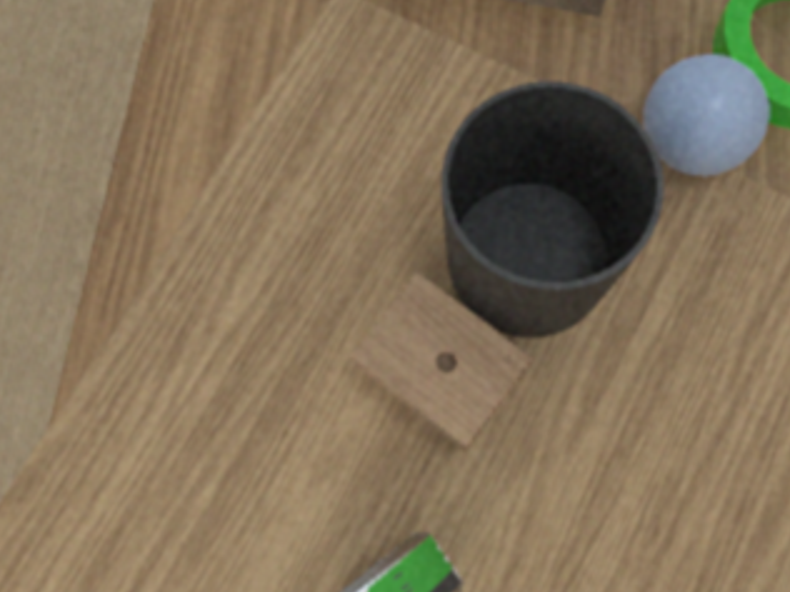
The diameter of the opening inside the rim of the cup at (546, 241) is 91 millimetres.
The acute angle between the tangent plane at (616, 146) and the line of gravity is 0 degrees.
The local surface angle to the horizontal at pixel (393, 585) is 28 degrees.
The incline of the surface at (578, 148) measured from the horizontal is 90 degrees.
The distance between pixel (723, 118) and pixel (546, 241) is 116 millimetres.
